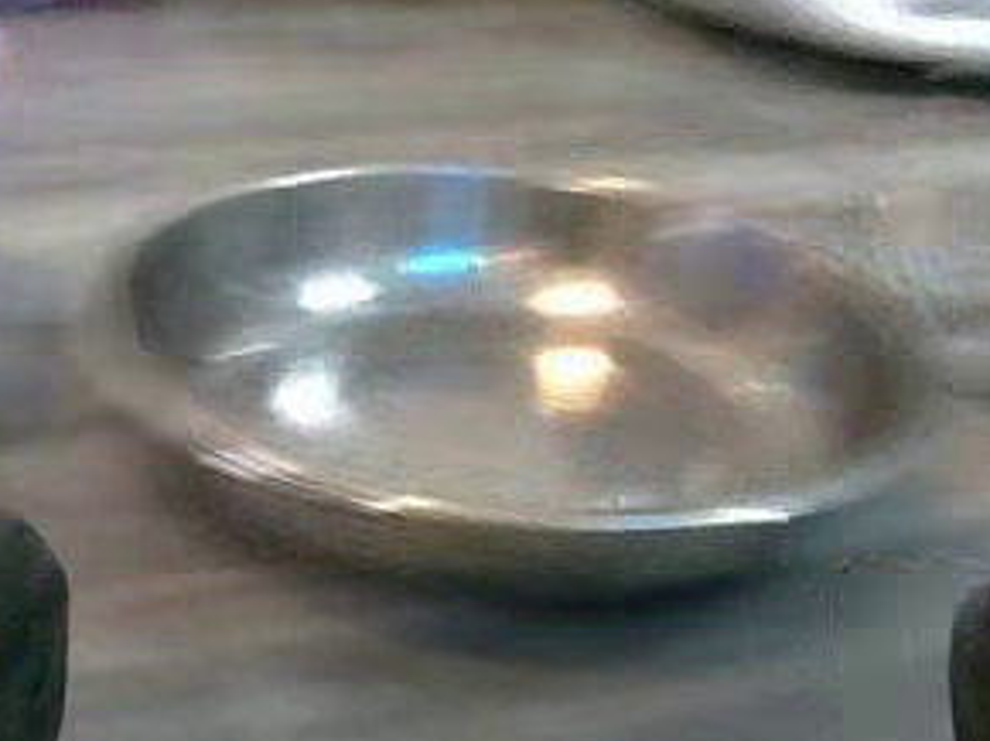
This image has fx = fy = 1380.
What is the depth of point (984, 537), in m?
0.258
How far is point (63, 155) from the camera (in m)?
0.405
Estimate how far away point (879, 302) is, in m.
0.272
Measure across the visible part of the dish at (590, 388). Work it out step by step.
True size ~ 14.5 cm
Opposite edges: (82, 325), (925, 430)
Size in the image = sqrt((925 - 82)**2 + (430 - 325)**2) = 850 px
